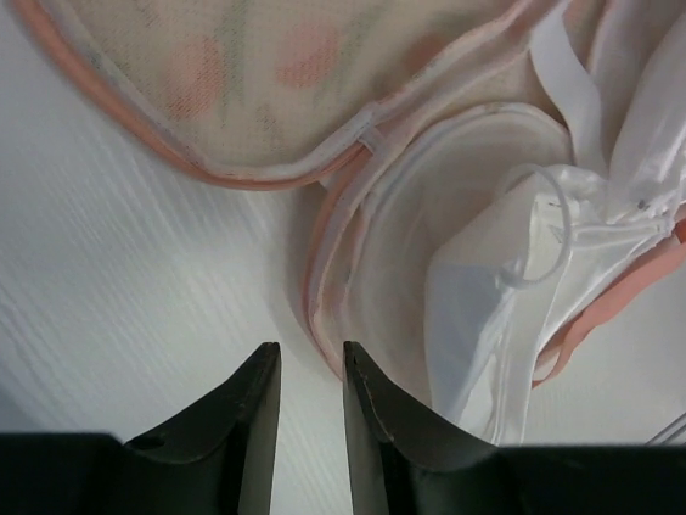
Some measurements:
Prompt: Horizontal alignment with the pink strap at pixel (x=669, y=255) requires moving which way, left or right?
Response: right

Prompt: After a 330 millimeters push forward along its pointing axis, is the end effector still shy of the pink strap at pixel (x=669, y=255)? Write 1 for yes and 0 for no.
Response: 0

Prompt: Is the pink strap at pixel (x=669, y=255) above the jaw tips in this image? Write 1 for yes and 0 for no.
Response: 1

